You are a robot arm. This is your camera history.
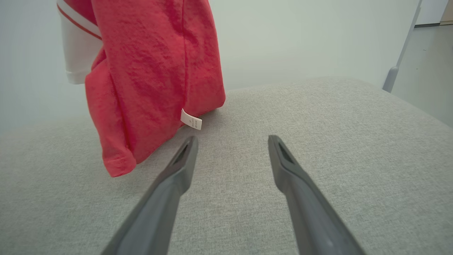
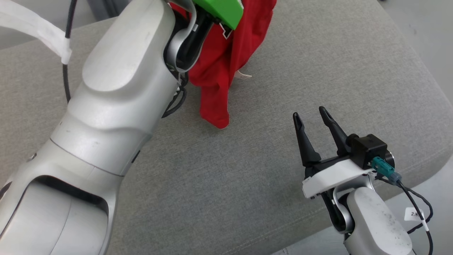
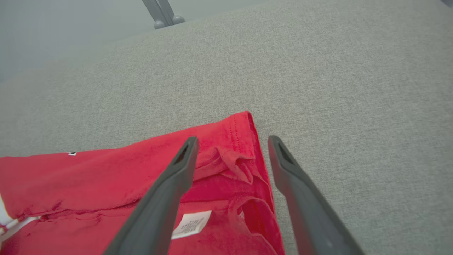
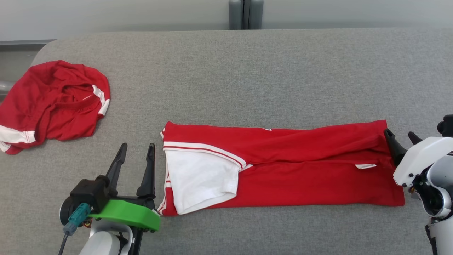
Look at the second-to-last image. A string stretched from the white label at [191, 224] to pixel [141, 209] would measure 8.6 cm.
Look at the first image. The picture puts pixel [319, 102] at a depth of 33.1 cm.
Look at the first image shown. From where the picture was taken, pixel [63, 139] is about 33.5 cm away.
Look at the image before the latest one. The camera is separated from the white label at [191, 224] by 13.5 cm.
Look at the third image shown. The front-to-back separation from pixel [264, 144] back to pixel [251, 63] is 5.2 cm.
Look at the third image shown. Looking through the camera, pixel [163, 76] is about 25.3 cm away.
